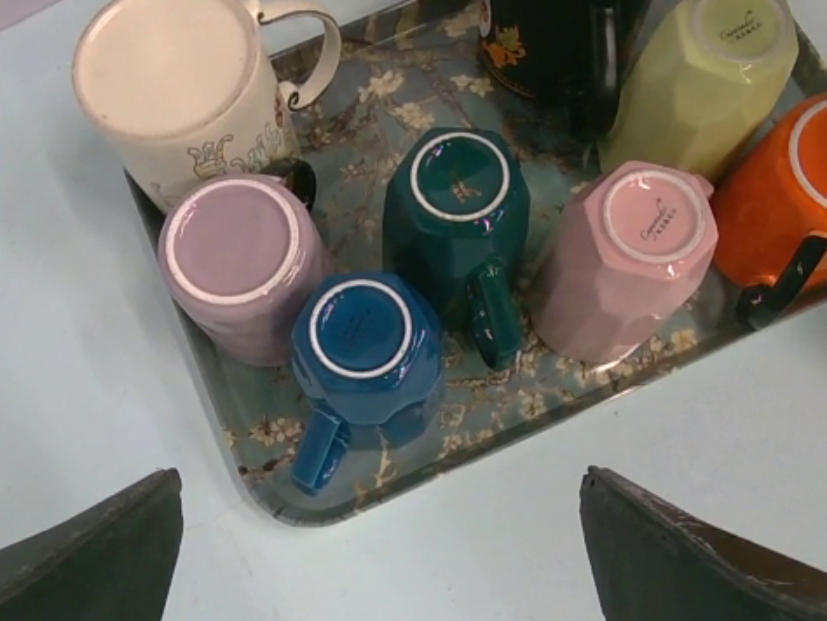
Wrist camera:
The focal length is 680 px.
In this photo, the way the blue mug @ (369,363) must go, left or right, to reach the cream ceramic mug @ (175,79) is left.
The blue mug @ (369,363) is placed, relative to the pink mug @ (632,248), to the left in this shot.
Measured against the pink mug @ (632,248), the lilac mug @ (245,259) falls to the left in the image.
Vertical direction of the blue mug @ (369,363) from the cream ceramic mug @ (175,79) in the frame: down
